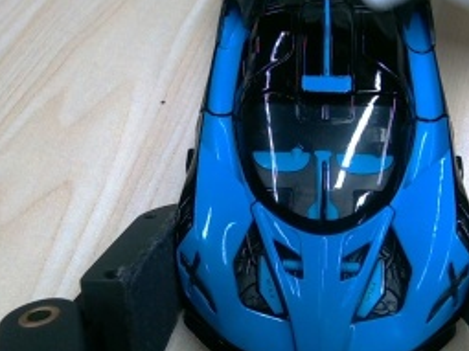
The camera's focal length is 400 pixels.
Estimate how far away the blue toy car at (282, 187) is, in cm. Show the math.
Actual span ≈ 5.9 cm
Edge pixels: (184, 187), (460, 187)
Span in the image = 460 - 184 = 276 px
Distance from the camera = focal length * actual span / span in the image = 400 * 5.9 / 276 = 8.6 cm
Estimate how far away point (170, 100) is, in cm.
13.6
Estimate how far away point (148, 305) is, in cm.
6.9
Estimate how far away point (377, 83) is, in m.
0.089
